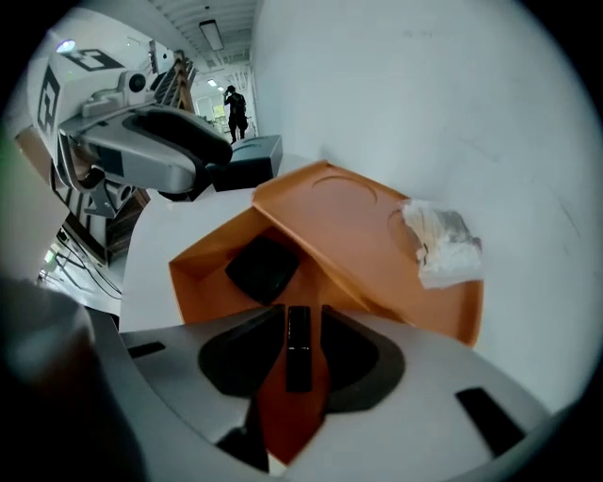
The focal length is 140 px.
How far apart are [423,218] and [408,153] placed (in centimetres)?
16.5

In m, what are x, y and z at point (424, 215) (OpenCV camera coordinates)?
(0.111, -0.022, 0.105)

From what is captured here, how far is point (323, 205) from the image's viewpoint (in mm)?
151

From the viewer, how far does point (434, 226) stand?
0.09 metres

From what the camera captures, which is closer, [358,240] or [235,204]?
[358,240]

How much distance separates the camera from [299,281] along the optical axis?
160mm

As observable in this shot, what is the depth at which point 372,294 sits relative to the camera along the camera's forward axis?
0.09 m

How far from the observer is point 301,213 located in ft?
0.48

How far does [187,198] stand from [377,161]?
450 mm

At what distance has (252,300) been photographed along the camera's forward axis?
0.479 ft

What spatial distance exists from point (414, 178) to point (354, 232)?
0.604 feet

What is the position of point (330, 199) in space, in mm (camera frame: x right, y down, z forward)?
(32, -45, 159)

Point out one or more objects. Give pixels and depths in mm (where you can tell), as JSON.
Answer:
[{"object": "slim black makeup tube", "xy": [298, 348]}, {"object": "squarish black compact", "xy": [264, 267], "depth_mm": 151}]

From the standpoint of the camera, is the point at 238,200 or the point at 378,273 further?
the point at 238,200

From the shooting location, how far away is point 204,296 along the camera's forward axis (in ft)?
0.49

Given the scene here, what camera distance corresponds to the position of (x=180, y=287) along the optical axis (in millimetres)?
113

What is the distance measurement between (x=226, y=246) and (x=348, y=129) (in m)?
0.39

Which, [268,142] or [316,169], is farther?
[268,142]
